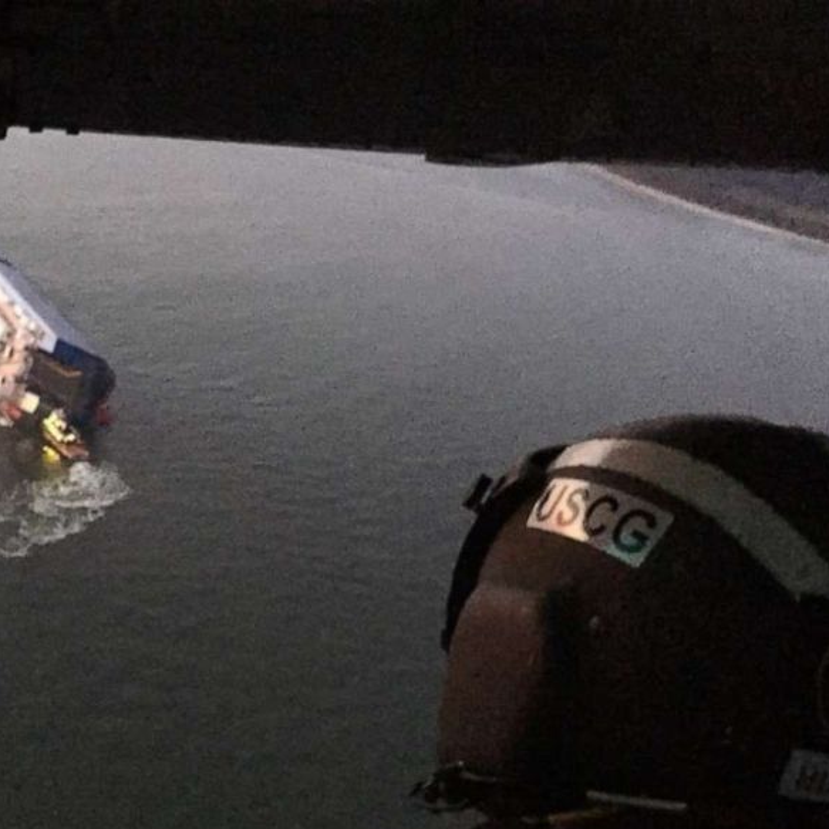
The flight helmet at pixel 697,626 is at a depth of thirty-five inches.
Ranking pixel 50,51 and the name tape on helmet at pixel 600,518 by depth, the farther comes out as pixel 50,51.
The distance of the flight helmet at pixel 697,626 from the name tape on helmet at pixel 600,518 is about three inches.
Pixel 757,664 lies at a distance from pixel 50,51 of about twenty-five inches.
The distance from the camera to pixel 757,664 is thirty-four inches.
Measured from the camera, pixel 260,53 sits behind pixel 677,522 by ten inches.
